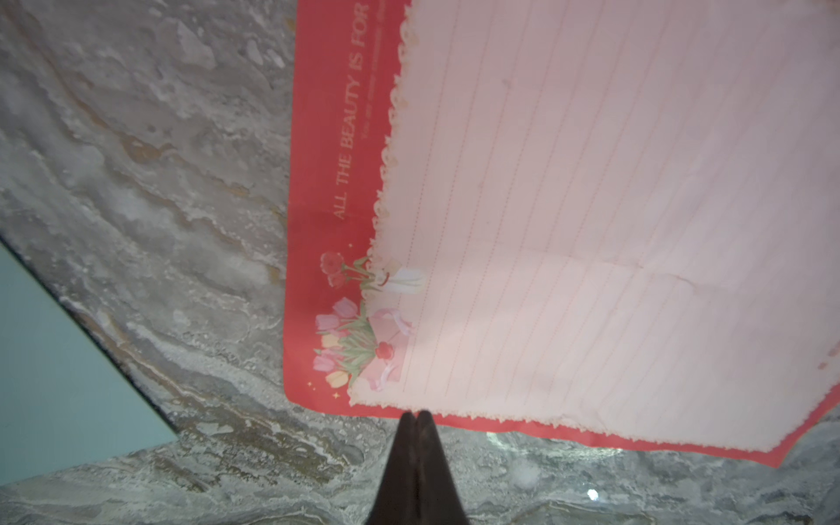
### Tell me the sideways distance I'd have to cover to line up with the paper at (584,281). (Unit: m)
0.063 m to the right

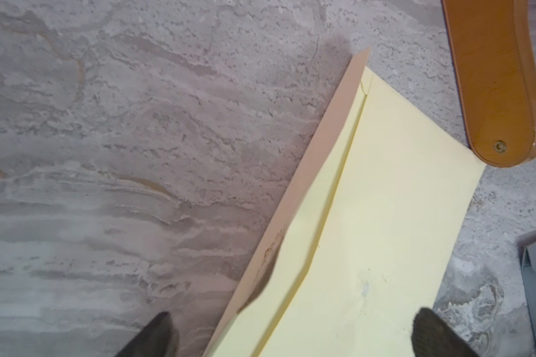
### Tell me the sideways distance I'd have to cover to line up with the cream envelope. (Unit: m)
0.007 m to the right

